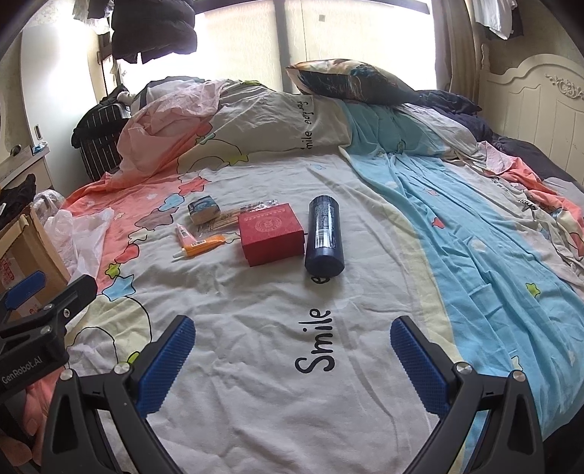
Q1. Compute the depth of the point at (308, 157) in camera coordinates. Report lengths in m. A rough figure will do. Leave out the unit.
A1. 0.55

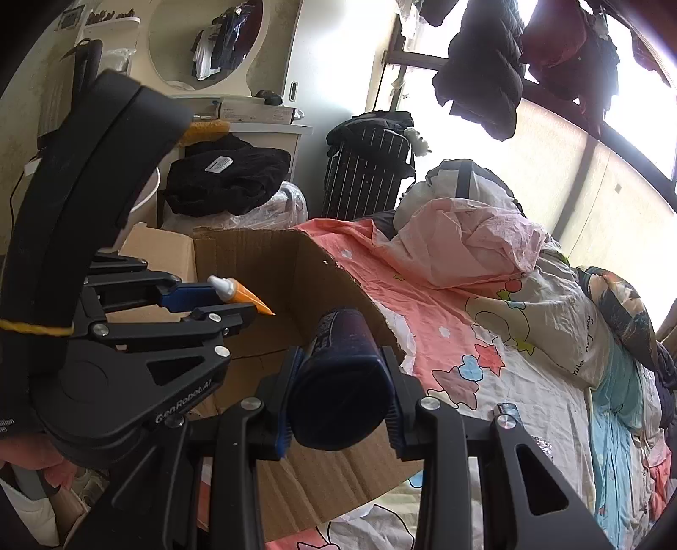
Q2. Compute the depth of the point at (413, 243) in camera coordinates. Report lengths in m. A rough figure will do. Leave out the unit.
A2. 0.62

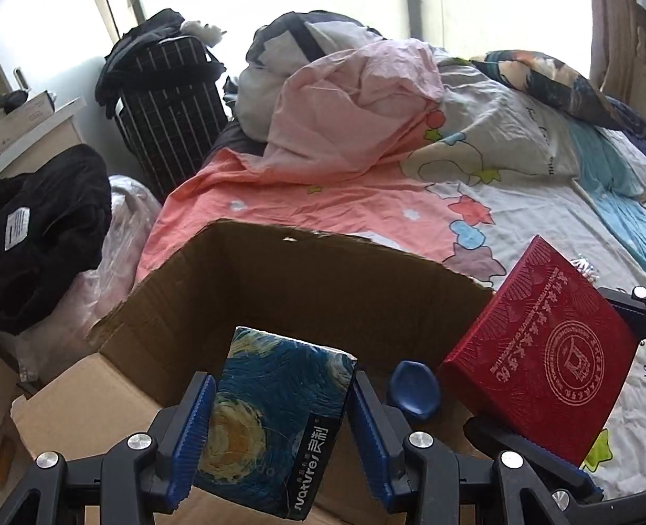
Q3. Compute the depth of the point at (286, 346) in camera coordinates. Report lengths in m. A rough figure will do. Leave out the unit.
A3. 0.11

